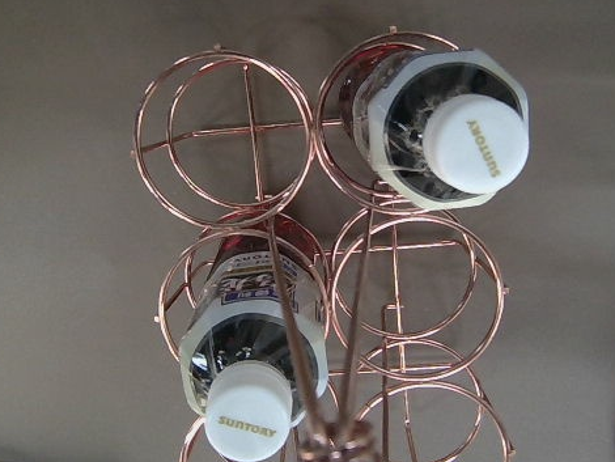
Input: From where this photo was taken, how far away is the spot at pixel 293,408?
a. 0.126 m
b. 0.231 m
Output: b
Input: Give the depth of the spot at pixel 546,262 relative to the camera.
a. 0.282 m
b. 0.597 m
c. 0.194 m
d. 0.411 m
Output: d
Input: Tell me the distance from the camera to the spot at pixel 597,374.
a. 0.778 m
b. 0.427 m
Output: b
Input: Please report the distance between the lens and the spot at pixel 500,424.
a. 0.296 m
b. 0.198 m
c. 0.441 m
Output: c
